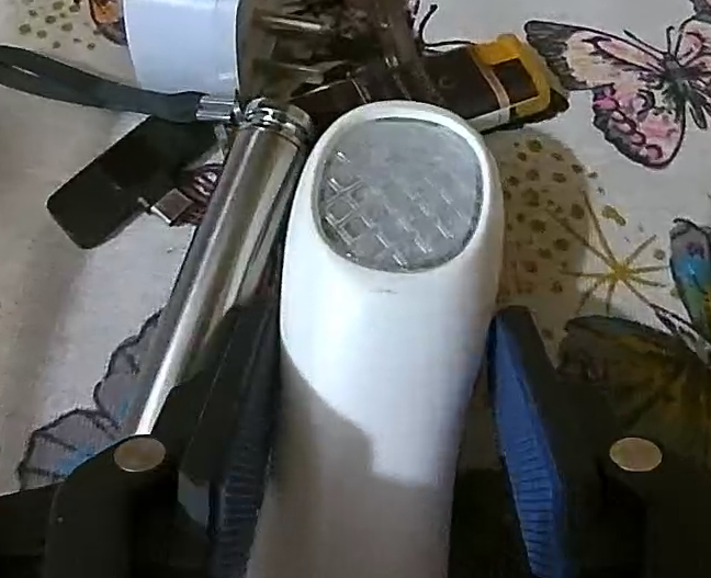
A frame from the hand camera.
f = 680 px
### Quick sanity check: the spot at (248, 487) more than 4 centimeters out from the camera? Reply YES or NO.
YES

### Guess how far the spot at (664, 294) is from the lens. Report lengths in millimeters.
Its depth is about 139 millimeters.

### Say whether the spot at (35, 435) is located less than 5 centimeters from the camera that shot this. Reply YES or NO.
NO

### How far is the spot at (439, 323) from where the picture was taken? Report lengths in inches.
That's 4.1 inches.

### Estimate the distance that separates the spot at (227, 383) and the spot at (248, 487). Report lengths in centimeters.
Best guess: 1.5 centimeters.

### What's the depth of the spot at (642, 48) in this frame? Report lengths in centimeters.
Looks like 16.9 centimeters.

